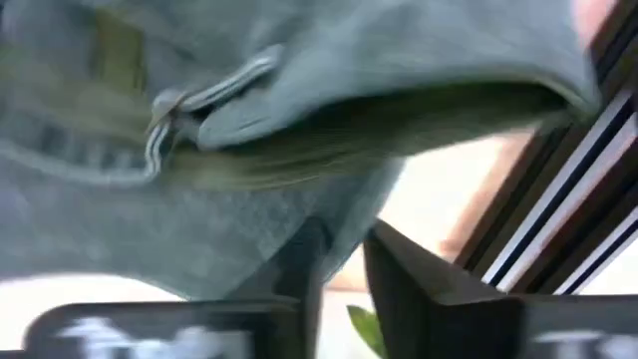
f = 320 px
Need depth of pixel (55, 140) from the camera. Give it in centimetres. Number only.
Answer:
12.5
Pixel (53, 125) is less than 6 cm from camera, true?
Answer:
Nope.
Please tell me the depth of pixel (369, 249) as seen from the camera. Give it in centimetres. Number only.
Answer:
9.4
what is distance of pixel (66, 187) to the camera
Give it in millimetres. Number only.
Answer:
134
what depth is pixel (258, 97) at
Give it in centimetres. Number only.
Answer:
10.8
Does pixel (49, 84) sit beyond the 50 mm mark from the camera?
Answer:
Yep.
